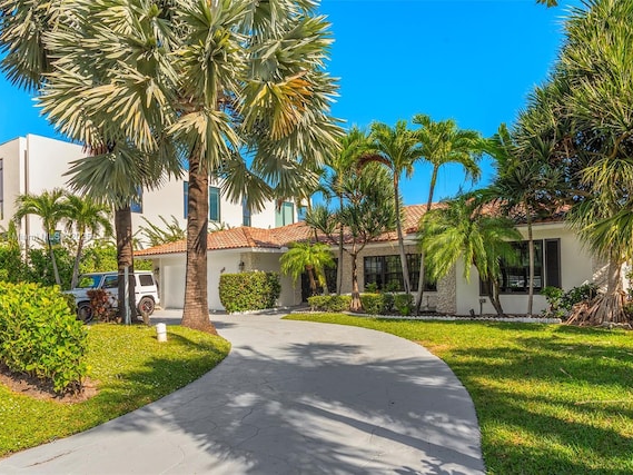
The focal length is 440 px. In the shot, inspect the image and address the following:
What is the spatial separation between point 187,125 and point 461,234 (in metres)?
8.69

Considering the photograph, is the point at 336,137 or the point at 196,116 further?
the point at 336,137

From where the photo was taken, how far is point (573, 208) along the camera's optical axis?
40.8ft

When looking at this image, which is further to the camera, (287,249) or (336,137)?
(287,249)

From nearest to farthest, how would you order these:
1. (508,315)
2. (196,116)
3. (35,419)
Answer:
(35,419) → (196,116) → (508,315)

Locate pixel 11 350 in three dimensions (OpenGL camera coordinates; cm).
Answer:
(-459, -171, -648)

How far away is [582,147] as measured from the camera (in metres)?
12.7

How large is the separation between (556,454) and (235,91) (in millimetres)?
8906

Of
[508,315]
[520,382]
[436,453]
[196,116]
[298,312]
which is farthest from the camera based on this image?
[298,312]

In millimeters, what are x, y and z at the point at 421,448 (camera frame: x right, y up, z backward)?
(1051, -2128, -4444)

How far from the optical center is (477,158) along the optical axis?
1499cm

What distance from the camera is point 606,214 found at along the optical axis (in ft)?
37.1

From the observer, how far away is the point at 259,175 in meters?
12.7

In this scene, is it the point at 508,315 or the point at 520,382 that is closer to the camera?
the point at 520,382

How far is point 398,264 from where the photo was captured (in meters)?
19.3

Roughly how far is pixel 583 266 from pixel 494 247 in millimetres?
3644

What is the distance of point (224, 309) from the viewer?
21200mm

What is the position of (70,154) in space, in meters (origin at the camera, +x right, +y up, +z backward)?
(-14.74, 5.01, -25.89)

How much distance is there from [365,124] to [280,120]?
7.44 meters

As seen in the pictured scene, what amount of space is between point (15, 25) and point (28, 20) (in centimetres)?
69

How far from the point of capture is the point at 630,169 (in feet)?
35.6

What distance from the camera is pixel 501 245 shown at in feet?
44.2

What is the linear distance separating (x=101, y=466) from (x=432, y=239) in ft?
37.1
